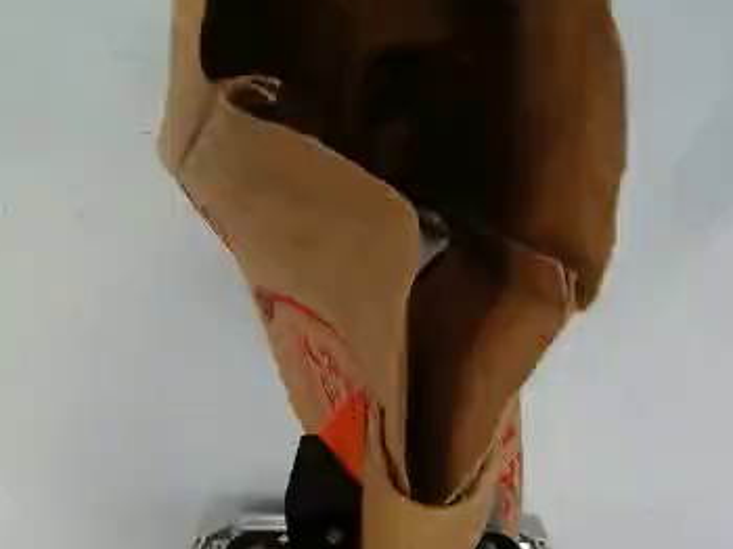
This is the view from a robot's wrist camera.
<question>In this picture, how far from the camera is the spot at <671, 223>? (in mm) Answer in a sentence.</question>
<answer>The distance between the lens and the spot at <671, 223> is 725 mm.</answer>
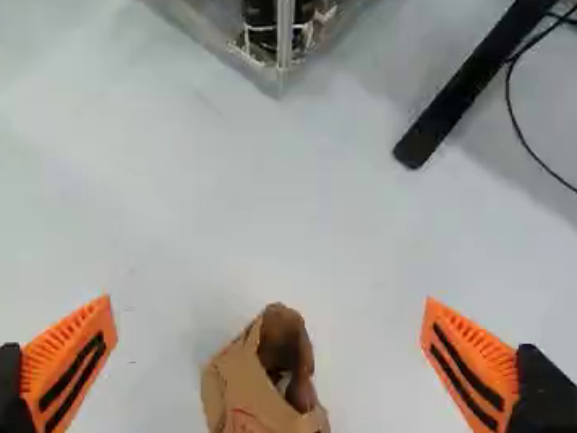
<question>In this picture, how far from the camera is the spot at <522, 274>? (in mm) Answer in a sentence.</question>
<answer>The distance between the lens and the spot at <522, 274> is 771 mm.</answer>
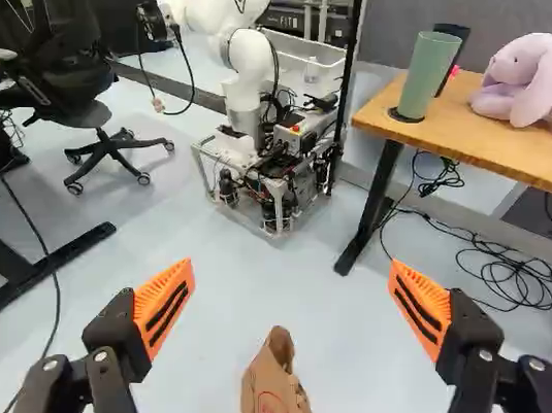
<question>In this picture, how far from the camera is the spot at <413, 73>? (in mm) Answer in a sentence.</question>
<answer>The distance between the lens and the spot at <413, 73> is 536 mm.</answer>
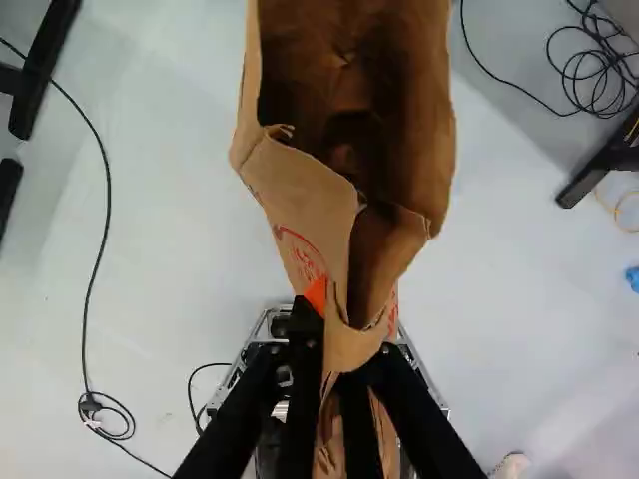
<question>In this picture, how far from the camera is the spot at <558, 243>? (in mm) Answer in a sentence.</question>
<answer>The distance between the lens and the spot at <558, 243> is 988 mm.</answer>
